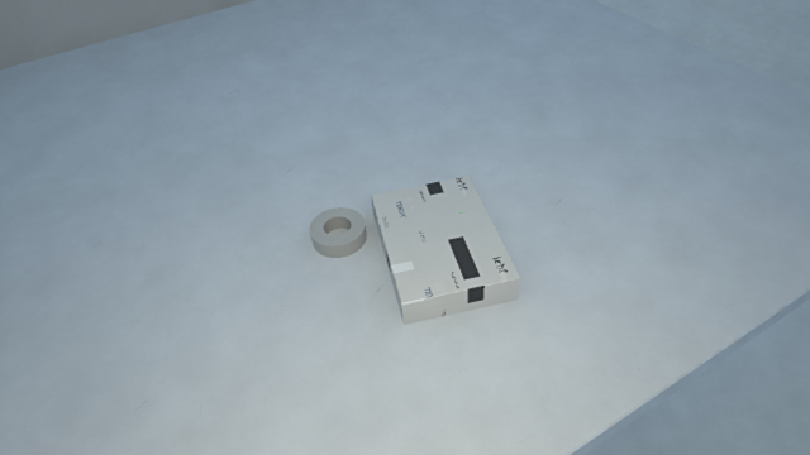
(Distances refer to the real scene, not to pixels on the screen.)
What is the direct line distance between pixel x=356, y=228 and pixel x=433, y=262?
0.11 m.
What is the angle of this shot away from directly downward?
46°.
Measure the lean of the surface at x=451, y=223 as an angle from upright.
90°.
